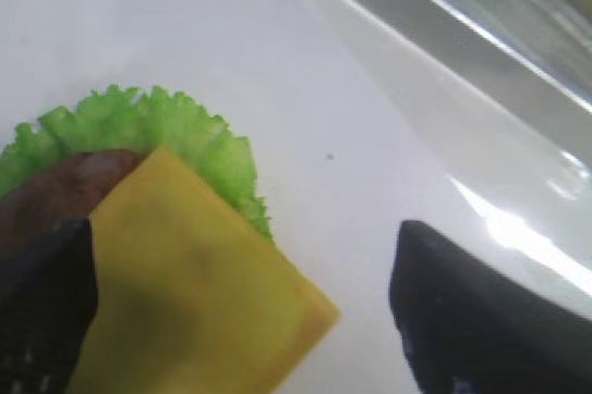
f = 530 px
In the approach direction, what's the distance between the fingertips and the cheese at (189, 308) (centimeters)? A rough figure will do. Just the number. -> 3
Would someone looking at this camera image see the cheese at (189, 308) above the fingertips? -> no
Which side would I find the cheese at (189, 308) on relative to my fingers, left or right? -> left
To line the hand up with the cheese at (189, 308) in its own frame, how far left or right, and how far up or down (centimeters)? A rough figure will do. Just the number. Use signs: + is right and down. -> (-2, 4)
